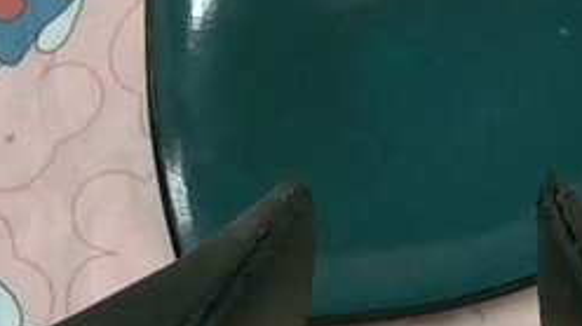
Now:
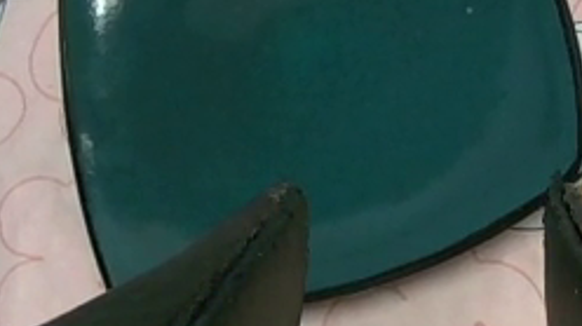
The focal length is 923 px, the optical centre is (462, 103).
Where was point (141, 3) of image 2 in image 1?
[229, 2]
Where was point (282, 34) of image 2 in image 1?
[372, 42]
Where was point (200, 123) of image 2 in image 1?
[285, 127]
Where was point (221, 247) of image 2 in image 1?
on the gripper
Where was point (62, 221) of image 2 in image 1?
[137, 217]
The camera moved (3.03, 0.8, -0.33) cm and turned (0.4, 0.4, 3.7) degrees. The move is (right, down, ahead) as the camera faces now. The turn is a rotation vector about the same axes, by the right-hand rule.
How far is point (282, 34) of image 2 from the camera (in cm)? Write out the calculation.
Match in image 1: (372, 42)
Lens distortion: small
Without the rotation = (372, 42) rotated by (-0.4, -0.4, -3.7) degrees = (362, 55)
Disparity in x = 362 - 282 = 80 px
Pixels from centre = 362 - 462 = -100 px
Depth = (focal length × move right - pixels from centre × move ahead) / disparity = (923 × 3.03 - (-100) × (-0.33)) / 80 = (2796.69 - 33) / 80 = 2763.69 / 80 = 34.5 cm
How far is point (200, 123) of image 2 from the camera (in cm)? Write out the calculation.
Match in image 1: (285, 127)
Lens distortion: small
Without the rotation = (285, 127) rotated by (-0.4, -0.4, -3.7) degrees = (280, 145)
Disparity in x = 280 - 200 = 80 px
Pixels from centre = 280 - 462 = -182 px
Depth = (focal length × move right - pixels from centre × move ahead) / disparity = (923 × 3.03 - (-182) × (-0.33)) / 80 = (2796.69 - 60.06) / 80 = 2736.63 / 80 = 34.2 cm
